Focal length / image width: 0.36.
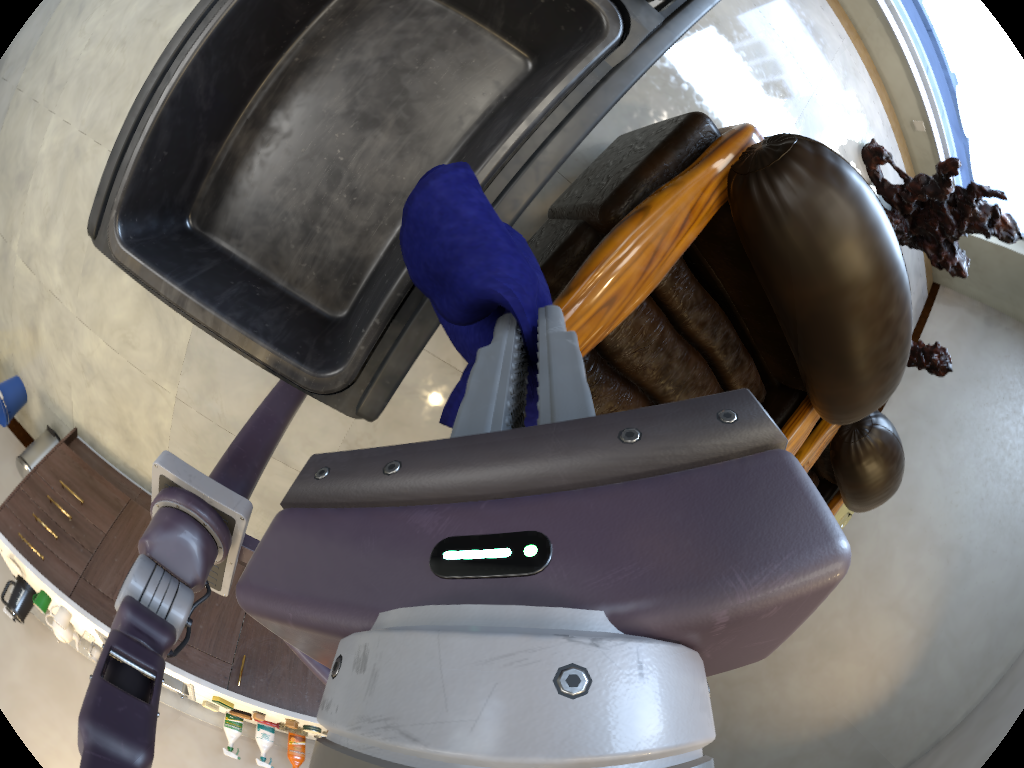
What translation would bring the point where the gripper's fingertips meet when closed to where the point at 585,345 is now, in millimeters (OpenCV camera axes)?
(139, -52, 547)

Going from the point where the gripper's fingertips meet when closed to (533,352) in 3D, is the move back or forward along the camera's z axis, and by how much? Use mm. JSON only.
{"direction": "back", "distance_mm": 19}

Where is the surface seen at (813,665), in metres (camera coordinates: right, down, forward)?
(2.612, 2.439, 1.693)

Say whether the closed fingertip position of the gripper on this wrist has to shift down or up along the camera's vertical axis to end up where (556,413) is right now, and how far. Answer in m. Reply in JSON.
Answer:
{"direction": "down", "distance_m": 0.035}

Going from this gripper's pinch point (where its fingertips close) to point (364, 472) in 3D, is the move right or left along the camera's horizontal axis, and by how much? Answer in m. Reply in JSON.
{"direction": "left", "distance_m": 0.044}

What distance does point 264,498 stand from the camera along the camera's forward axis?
57.21 inches

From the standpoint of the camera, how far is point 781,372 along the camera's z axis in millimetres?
1095

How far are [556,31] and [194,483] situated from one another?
2.469 feet

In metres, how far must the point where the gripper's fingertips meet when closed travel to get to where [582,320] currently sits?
0.542

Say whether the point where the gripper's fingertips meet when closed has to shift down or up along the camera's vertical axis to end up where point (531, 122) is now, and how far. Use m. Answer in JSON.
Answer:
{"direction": "up", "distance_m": 0.256}

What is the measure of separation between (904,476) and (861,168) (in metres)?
2.626

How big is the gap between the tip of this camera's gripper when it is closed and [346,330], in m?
0.380

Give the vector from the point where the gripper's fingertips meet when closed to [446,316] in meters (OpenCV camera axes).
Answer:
(-0.047, -0.011, 0.014)

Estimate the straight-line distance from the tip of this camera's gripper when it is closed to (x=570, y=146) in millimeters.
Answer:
293

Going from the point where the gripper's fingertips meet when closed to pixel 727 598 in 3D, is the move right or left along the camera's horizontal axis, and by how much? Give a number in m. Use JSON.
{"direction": "right", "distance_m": 0.017}

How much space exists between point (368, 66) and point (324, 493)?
58.4 centimetres

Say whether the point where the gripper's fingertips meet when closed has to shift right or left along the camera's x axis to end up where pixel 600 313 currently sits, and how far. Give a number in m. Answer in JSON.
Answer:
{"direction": "right", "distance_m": 0.164}

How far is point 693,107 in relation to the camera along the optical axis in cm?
107.5

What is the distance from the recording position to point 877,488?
103.2 centimetres

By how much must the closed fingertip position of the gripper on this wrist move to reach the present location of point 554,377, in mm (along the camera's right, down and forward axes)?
(3, 25, -70)
